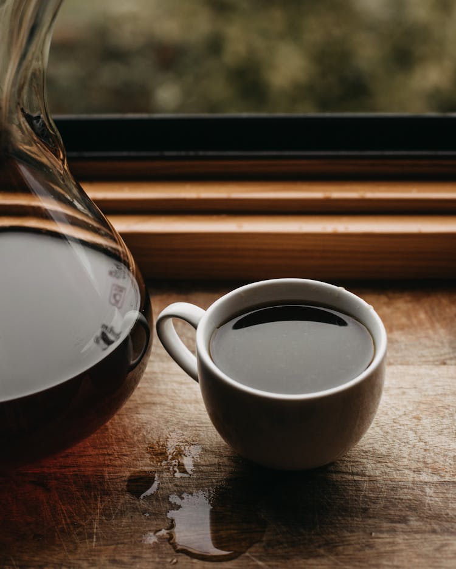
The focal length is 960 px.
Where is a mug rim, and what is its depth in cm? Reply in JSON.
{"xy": [289, 396], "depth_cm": 39.9}
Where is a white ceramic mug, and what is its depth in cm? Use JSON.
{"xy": [275, 412], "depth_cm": 40.2}
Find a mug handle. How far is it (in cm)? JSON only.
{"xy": [173, 336], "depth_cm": 46.3}
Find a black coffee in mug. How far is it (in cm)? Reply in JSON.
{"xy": [292, 348], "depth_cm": 44.5}
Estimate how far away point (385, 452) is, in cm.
46.4
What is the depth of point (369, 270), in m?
0.590
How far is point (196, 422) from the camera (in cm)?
48.6
